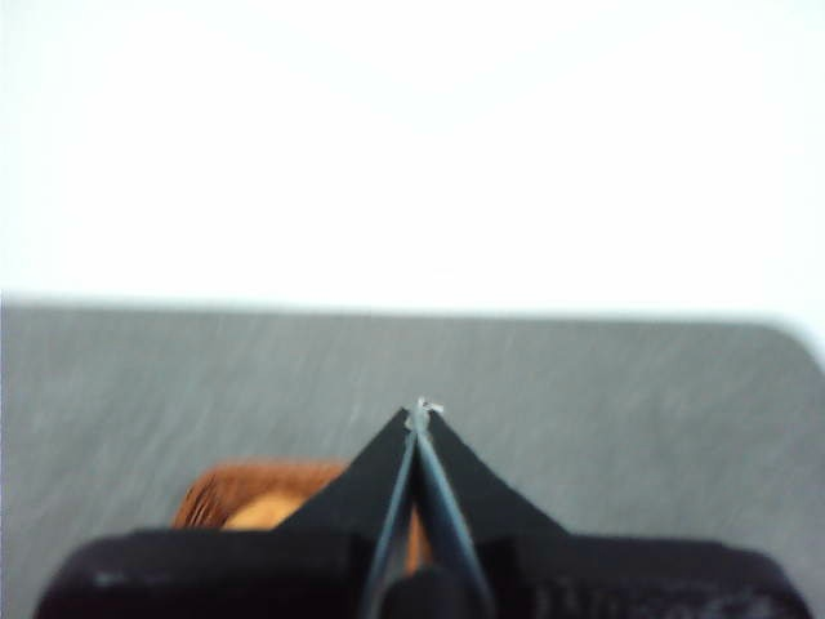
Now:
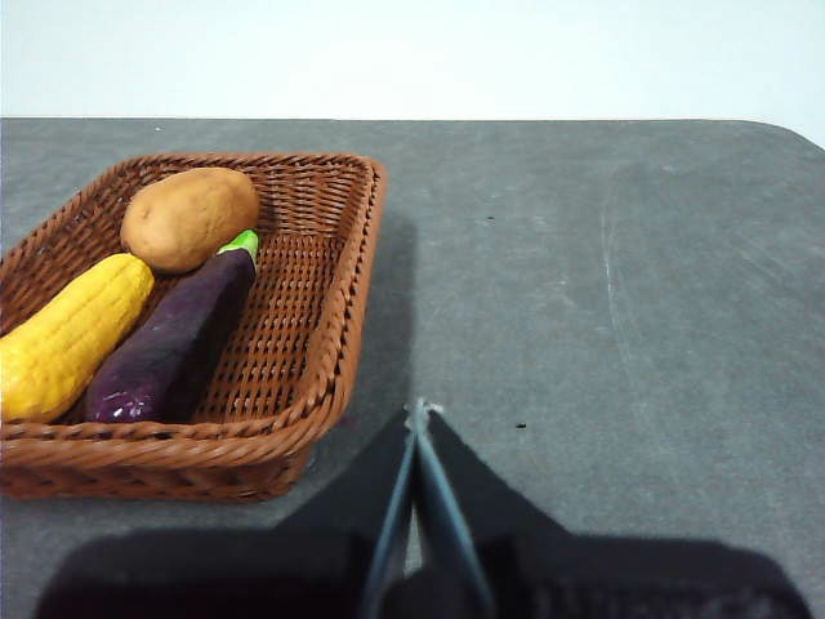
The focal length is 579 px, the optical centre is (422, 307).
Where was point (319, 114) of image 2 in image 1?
[360, 307]
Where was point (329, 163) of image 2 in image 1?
hidden
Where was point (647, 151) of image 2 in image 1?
[663, 374]
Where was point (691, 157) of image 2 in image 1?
[704, 387]
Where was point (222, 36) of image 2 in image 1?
[276, 250]
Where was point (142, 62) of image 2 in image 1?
[204, 267]
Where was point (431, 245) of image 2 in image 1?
hidden
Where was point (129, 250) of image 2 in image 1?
hidden
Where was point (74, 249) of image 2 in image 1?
hidden
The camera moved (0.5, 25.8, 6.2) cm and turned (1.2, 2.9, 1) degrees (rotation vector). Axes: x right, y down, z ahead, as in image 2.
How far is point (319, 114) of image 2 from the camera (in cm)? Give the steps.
Match in image 1: (360, 307)
Lens distortion: small
With the camera's turn undone = (360, 307) rotated by (-1.2, -2.9, -1) degrees = (330, 321)
Shift in y = 321 − 114 = 207 px
Pixels from centre = 321 − 307 = 14 px
Depth = (focal length × move down − pixels from centre × move ahead) / shift = (579 × 25.8 − 14 × 6.2) / 207 = (14938.2 − 86.8) / 207 = 14851.4 / 207 = 71.7 cm
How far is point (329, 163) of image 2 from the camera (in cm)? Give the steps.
Match in image 1: hidden, so can't triangulate
Depth by eye ≈ 42.4 cm
